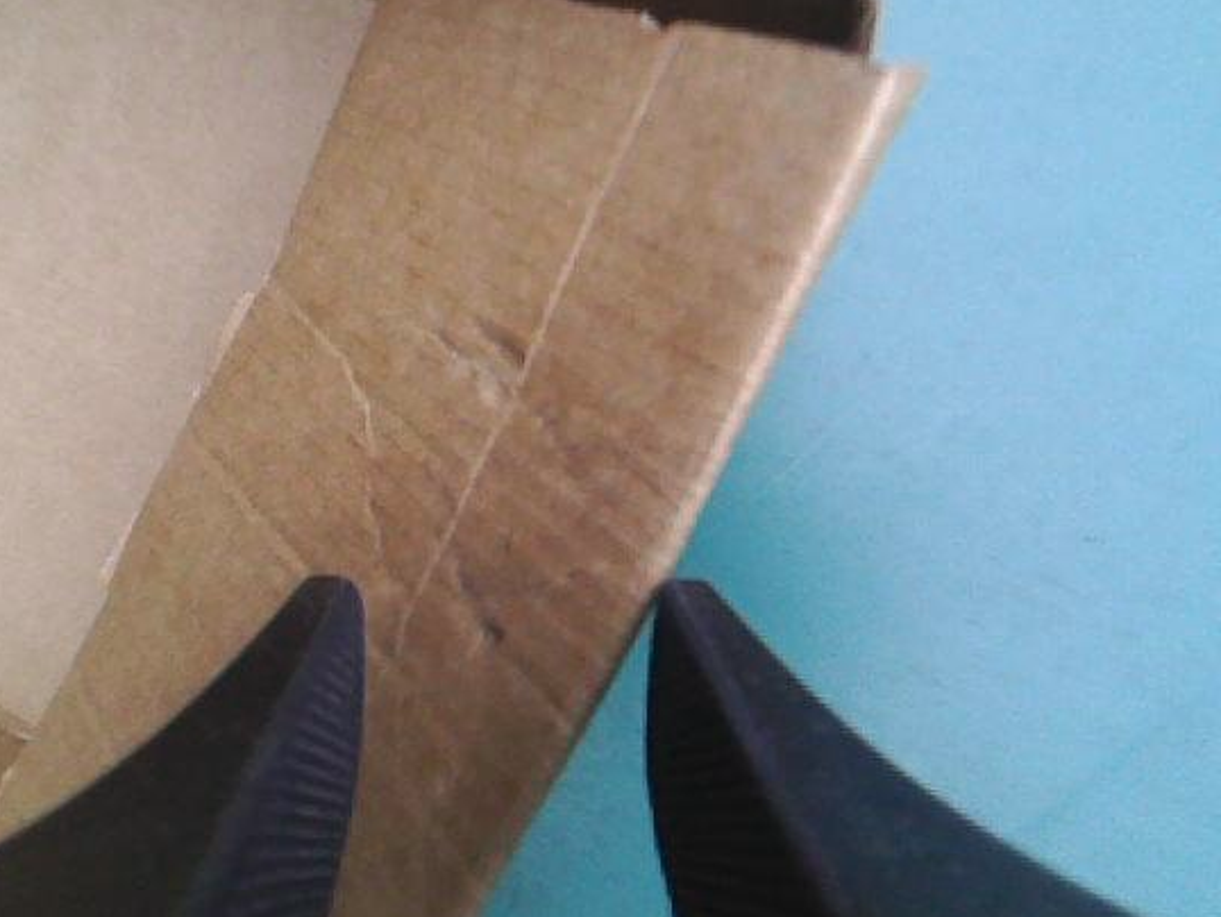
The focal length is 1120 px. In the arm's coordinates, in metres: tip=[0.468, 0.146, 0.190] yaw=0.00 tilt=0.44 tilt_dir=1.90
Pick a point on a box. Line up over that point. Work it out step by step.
Box: at (582, 332)
Spot straight below the gripper: (510, 651)
Offset right in the image ≈ 0.007 m
Offset up in the image ≈ 0.037 m
Image right, in the arm's axes = (cos(yaw), sin(yaw)) = (cos(0.00), sin(0.00)) = (1.000, 0.000)
Image up, in the arm's axes = (-sin(yaw), cos(yaw)) = (0.000, 1.000)
Move = offset right × image right + offset up × image up = 0.007 × (1.000, 0.000) + 0.037 × (0.000, 1.000) = (0.007, 0.037) m
Target = tip + move = (0.468, 0.146) + (0.007, 0.037) = (0.475, 0.183) m
Length of the move = √(0.007² + 0.037²) = 0.038 m
Already lined up (within 0.02 m)? 0.038 ≥ 0.02, so no
